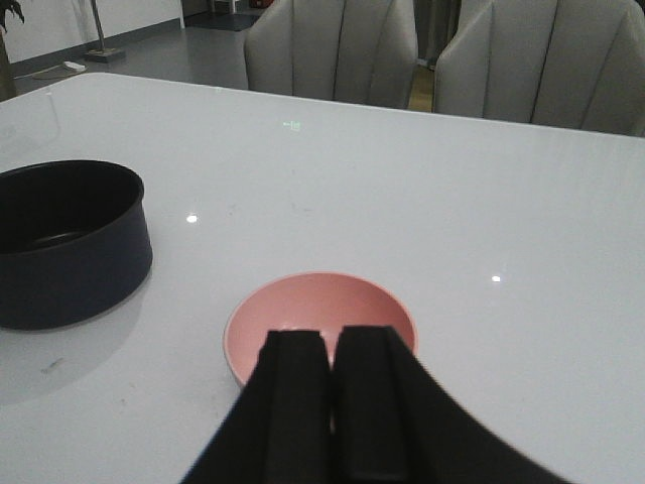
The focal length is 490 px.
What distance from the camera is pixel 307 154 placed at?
739 millimetres

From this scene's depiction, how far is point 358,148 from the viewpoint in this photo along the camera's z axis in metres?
0.756

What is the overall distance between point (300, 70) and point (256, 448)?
1.411 m

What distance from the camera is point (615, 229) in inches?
22.28

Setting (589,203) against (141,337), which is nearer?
(141,337)

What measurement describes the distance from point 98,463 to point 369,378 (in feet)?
1.000

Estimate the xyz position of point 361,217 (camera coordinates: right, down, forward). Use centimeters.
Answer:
(4.9, -1.5, 58.9)

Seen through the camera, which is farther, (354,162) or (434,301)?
(354,162)

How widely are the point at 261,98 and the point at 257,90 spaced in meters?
0.455

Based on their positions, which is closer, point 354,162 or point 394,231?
point 394,231

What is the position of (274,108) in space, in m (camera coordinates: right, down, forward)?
(-0.083, -0.223, 0.909)

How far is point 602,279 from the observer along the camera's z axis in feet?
1.609

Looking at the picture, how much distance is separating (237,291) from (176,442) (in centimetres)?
15.9

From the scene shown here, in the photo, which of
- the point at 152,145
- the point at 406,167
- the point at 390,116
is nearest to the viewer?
the point at 406,167

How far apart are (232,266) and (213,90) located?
1.973 ft

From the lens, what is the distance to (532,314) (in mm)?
448

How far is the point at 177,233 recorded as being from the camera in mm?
557

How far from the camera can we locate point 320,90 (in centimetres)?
141.8

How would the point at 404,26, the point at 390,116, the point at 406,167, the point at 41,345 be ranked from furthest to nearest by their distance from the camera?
the point at 404,26 > the point at 390,116 > the point at 406,167 > the point at 41,345

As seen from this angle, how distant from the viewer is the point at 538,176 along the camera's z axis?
67.4 cm

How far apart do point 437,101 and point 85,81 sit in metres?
0.789

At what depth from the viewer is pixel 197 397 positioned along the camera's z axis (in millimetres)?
371

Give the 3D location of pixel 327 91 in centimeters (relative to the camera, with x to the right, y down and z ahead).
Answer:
(2.1, -39.6, 141.8)
